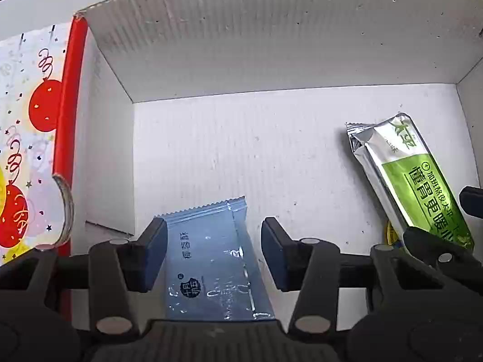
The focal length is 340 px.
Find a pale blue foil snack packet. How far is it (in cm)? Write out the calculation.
Pixel: (213, 281)
Opposite edges: (166, 277), (256, 258)
Apparent span = sqrt((256 - 166)^2 + (277 - 258)^2) = 92 px
True span: about 5.3 cm
Depth = focal length * true span / apparent span = 340 * 5.3 / 92 = 19.6 cm
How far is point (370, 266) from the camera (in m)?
0.088
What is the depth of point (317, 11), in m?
0.169
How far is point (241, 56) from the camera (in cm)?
20.6
